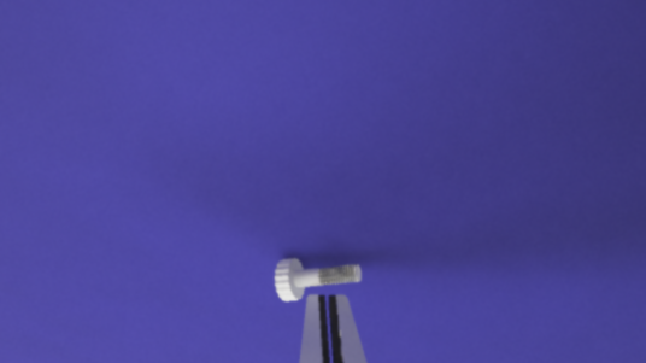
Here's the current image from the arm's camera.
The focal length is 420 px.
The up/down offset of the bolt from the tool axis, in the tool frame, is 0.4 centimeters up.
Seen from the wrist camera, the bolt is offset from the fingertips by 0.8 centimeters to the left.
